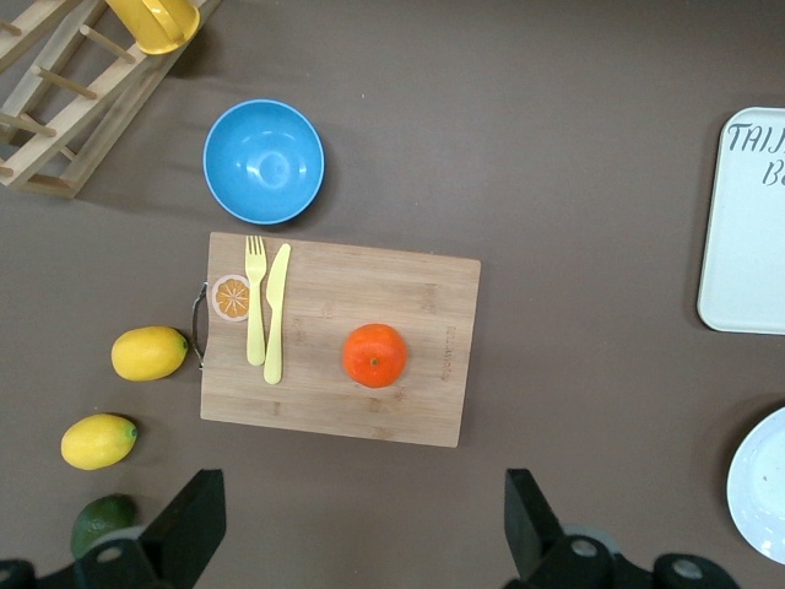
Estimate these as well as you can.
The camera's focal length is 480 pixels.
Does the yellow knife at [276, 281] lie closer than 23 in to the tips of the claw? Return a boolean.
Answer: True
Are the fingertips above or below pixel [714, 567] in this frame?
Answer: Above
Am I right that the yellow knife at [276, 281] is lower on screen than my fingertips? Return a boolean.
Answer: False
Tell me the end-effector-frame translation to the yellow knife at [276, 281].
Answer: Left by 5.3 in, up by 1.9 in, forward by 16.3 in
